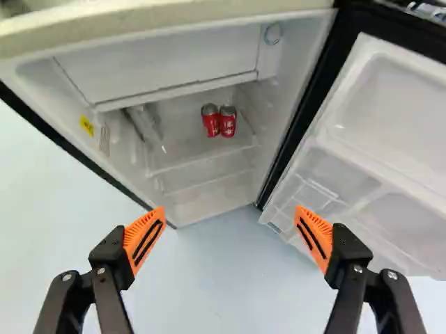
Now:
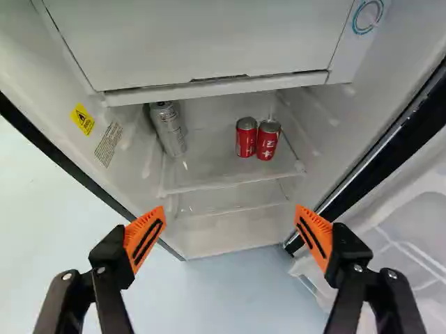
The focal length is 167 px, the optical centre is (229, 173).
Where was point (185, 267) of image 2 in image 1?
[178, 234]
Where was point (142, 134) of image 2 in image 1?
[124, 129]
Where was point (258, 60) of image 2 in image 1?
[204, 70]
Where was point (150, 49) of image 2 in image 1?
[127, 72]
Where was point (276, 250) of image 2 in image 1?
[249, 208]
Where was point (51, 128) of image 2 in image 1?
[72, 136]
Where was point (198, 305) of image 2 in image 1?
[193, 259]
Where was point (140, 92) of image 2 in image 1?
[121, 100]
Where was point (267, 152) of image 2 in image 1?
[229, 130]
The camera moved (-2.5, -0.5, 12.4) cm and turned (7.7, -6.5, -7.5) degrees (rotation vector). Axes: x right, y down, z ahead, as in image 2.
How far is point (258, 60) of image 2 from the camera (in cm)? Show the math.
In image 1: (204, 70)
Lens distortion: small
With the camera's turn undone = (204, 70) rotated by (-7.7, 6.5, 7.5) degrees = (235, 98)
Shift in y = 98 - 60 = 38 px
Pixels from centre = 98 - 173 = -75 px
Depth = (focal length * move down - pixels from centre * move ahead) / shift = (167 * (-0.5) - (-75) * 12.4) / 38 = (-83.5 - (-930)) / 38 = 846.5 / 38 = 22.3 cm
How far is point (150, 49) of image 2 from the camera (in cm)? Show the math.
In image 1: (127, 72)
Lens distortion: small
With the camera's turn undone = (127, 72) rotated by (-7.7, 6.5, 7.5) degrees = (168, 95)
Shift in y = 95 - 49 = 46 px
Pixels from centre = 95 - 173 = -78 px
Depth = (focal length * move down - pixels from centre * move ahead) / shift = (167 * (-0.5) - (-78) * 12.4) / 46 = (-83.5 - (-967.2)) / 46 = 883.7 / 46 = 19.2 cm
